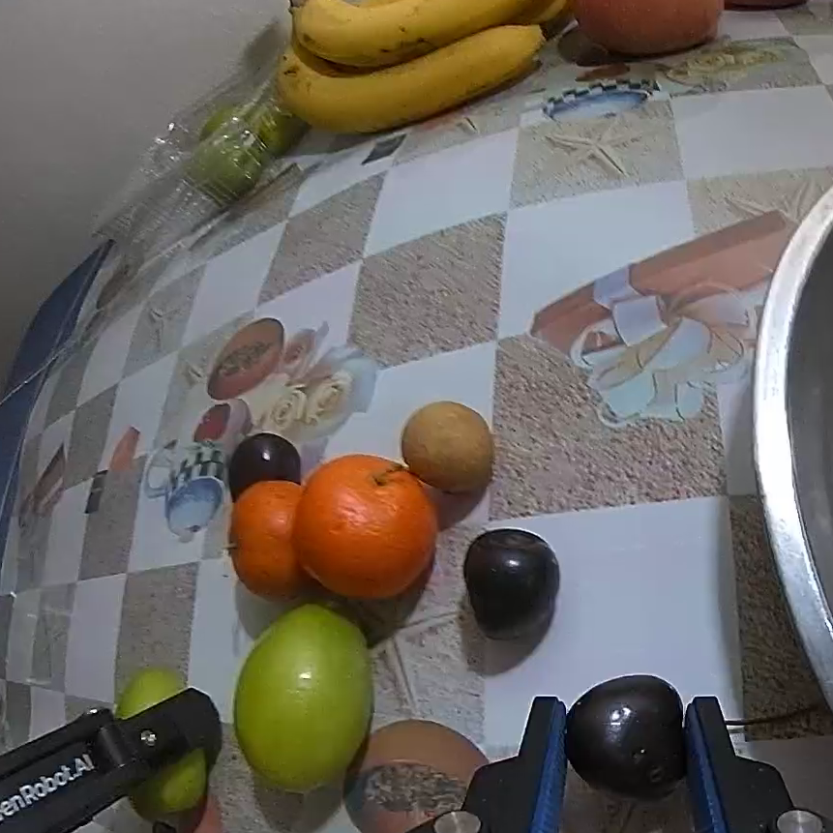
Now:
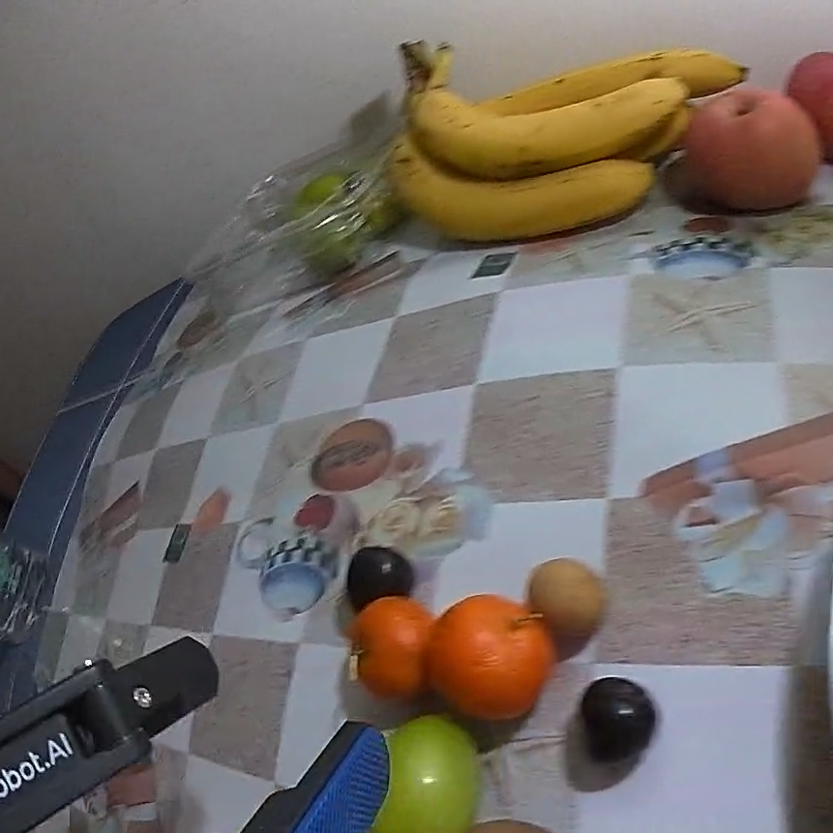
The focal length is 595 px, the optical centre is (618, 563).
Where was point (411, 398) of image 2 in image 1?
[300, 288]
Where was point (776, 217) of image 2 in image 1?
[679, 56]
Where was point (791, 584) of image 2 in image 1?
[713, 401]
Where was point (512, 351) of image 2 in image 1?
[399, 219]
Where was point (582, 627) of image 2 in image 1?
[468, 478]
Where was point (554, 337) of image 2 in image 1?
[441, 197]
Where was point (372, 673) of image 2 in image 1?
[247, 567]
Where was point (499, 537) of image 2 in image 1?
[384, 402]
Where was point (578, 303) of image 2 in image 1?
[466, 162]
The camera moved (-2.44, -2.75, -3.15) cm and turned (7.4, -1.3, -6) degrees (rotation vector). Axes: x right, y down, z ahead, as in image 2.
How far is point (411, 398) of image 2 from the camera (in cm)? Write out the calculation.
In image 1: (300, 288)
Lens distortion: too large to triangulate
Estimated depth ≈ 26.5 cm
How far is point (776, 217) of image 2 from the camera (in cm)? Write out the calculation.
In image 1: (679, 56)
Lens distortion: too large to triangulate
Estimated depth ≈ 26.5 cm
